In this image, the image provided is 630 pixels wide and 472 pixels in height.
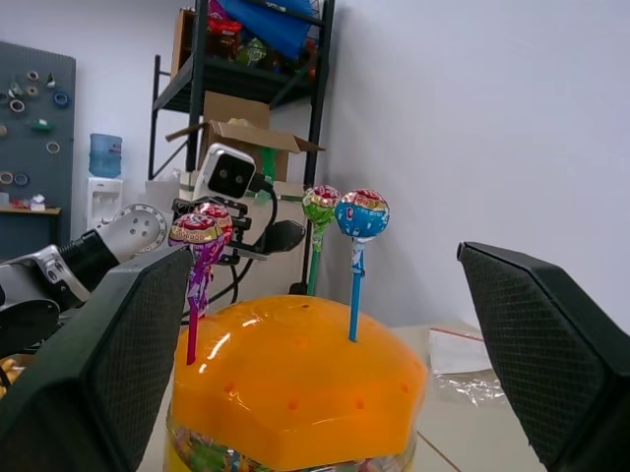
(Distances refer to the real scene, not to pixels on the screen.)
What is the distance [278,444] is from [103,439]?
0.115 m

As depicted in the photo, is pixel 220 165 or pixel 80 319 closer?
pixel 80 319

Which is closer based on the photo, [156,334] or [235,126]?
[156,334]

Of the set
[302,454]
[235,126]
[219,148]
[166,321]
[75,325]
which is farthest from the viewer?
[235,126]

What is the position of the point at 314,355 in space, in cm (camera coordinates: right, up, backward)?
(0.2, -6.0, -18.9)

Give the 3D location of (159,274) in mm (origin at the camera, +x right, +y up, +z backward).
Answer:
(-31, -9, -79)

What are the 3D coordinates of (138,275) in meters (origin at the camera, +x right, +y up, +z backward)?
(-0.032, -0.008, -0.073)

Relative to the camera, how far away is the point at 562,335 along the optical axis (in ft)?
0.210

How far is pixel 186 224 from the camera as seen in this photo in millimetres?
162

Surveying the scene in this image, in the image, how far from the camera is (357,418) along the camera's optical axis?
6.70 inches

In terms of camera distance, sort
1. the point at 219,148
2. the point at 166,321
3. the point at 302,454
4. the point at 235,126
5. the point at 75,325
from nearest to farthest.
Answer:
1. the point at 75,325
2. the point at 166,321
3. the point at 302,454
4. the point at 219,148
5. the point at 235,126

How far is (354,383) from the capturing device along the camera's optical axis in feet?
0.589

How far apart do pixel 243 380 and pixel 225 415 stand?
0.054ft

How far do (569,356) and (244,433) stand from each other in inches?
5.49

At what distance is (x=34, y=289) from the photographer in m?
0.348

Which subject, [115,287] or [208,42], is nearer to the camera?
[115,287]

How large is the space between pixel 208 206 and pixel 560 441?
171mm

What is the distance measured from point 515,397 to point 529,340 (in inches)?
0.54

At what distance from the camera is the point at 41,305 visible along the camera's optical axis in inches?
13.40

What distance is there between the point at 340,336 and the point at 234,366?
0.057 m

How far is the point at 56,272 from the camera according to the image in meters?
0.363

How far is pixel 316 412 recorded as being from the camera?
16.7 centimetres

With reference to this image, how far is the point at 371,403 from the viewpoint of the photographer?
17.6 cm
